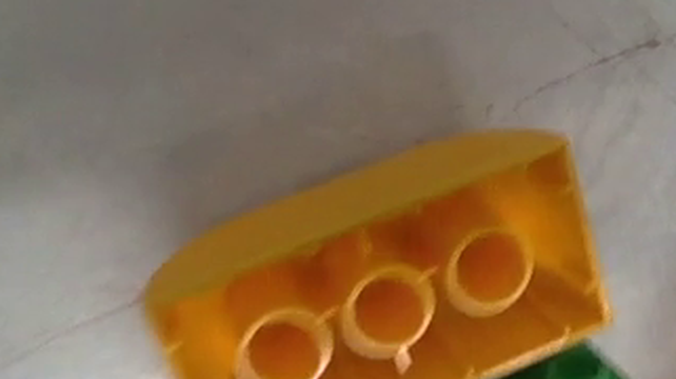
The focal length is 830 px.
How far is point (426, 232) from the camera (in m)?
0.12
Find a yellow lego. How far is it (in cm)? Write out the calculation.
Position in the image: (346, 306)
Edge pixels: (178, 376), (585, 213)
Span in pixels = √((585 − 178)² + (376 − 213)²) = 438 px
Real span ≈ 6.3 cm
Distance = focal length × real span ÷ span in pixels = 830 × 6.3 ÷ 438 = 11.9 cm
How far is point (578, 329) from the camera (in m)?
0.12
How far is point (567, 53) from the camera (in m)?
0.14
